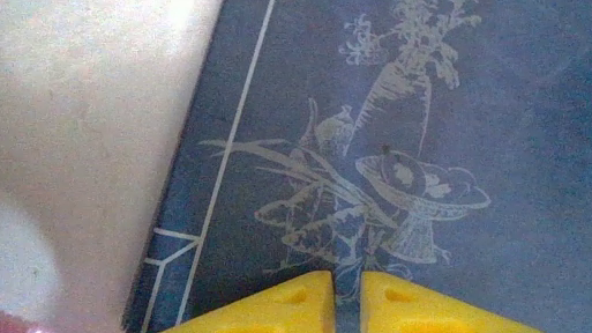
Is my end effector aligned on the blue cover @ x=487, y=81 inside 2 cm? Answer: no
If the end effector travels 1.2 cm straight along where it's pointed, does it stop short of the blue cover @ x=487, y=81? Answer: yes
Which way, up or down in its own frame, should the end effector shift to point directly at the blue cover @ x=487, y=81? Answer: up
